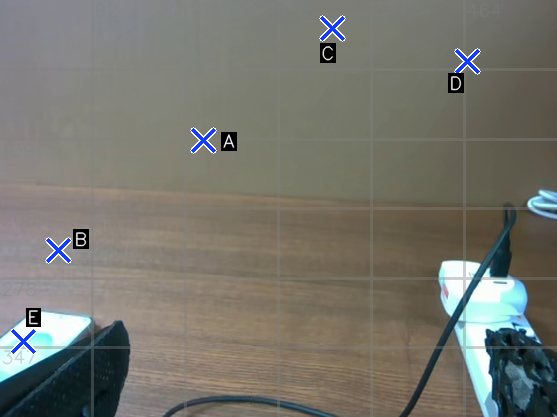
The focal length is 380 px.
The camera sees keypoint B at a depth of 50.8 cm.
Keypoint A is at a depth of 63.8 cm.
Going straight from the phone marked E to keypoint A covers 38.1 cm.
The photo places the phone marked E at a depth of 35.2 cm.
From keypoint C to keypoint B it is 47.7 cm.
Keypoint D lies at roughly 52.1 cm from the camera.
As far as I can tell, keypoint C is 53.1 cm from the camera.
